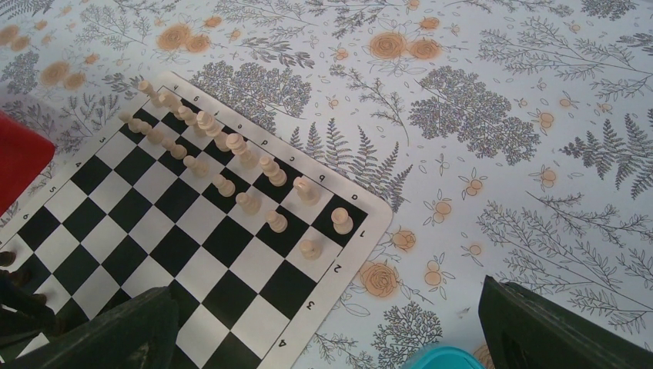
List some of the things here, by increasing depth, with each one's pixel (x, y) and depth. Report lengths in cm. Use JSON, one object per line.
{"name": "light wooden chess piece", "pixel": [309, 249], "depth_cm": 28.4}
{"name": "light wooden chess piece", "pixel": [343, 224], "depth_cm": 28.4}
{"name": "light wooden chess piece", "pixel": [306, 190], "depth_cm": 28.9}
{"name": "light wooden chess piece", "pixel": [277, 222], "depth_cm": 29.5}
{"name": "light wooden chess piece", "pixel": [271, 168], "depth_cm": 29.9}
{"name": "chessboard", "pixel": [256, 241], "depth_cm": 30.3}
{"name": "light wooden chess piece", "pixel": [250, 205], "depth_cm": 30.8}
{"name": "light wooden chess piece", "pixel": [212, 128], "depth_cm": 31.2}
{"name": "light wooden chess piece", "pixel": [226, 187], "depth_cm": 32.0}
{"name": "light wooden chess piece", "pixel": [249, 160], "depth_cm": 32.9}
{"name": "light wooden chess piece", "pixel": [189, 118], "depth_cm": 33.0}
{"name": "light wooden chess piece", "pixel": [198, 167], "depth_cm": 33.3}
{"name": "light wooden chess piece", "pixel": [168, 100], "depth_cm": 34.0}
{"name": "light wooden chess piece", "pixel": [178, 151], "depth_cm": 34.9}
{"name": "red object", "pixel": [25, 153], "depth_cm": 35.9}
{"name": "light wooden chess piece", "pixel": [144, 86], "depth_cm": 36.3}
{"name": "light wooden chess piece", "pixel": [155, 136], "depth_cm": 36.5}
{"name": "light wooden chess piece", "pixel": [125, 117], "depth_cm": 38.4}

